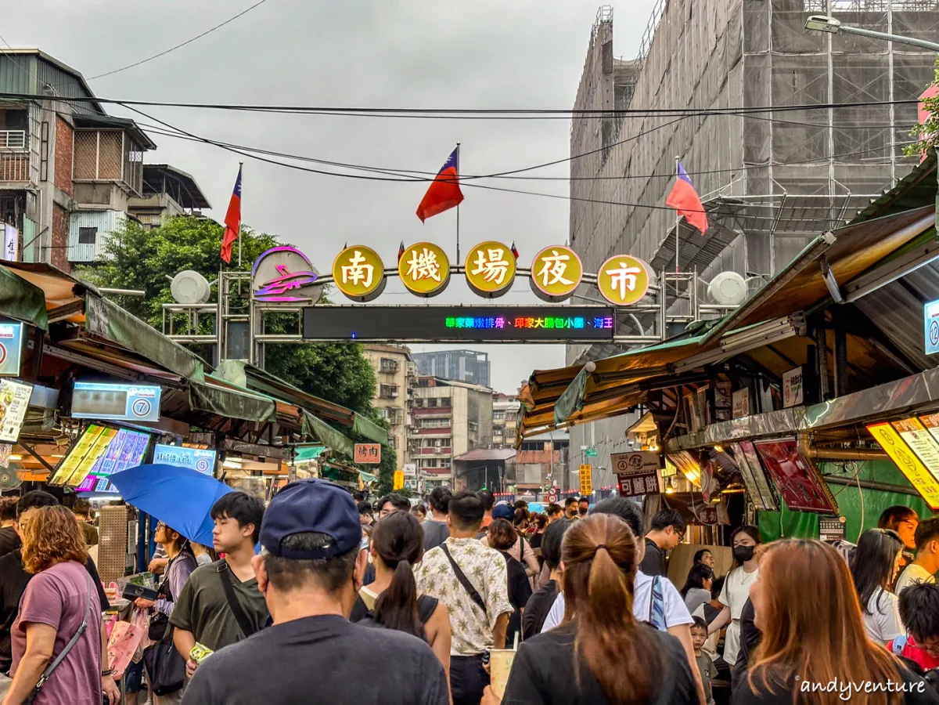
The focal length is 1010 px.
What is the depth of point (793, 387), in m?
9.078
